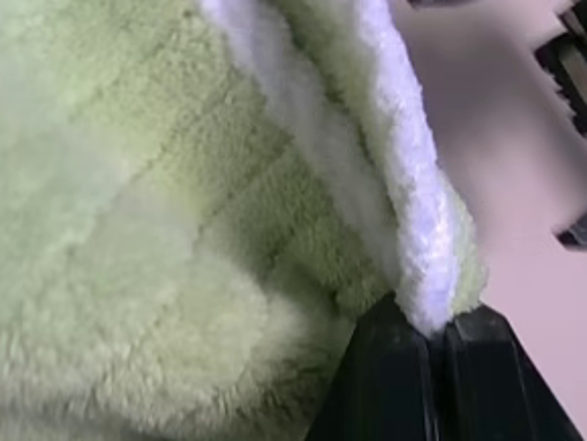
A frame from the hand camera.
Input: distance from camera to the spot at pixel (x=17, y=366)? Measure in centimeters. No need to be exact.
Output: I'd say 16 centimeters.
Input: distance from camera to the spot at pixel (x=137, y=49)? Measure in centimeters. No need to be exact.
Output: I'd say 20 centimeters.
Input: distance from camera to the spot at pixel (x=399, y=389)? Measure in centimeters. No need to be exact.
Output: I'd say 12 centimeters.
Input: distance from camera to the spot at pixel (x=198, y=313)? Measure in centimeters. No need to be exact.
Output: I'd say 17 centimeters.
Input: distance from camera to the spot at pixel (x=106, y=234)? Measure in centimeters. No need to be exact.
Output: I'd say 18 centimeters.
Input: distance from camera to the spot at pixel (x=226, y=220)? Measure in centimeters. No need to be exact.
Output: I'd say 18 centimeters.
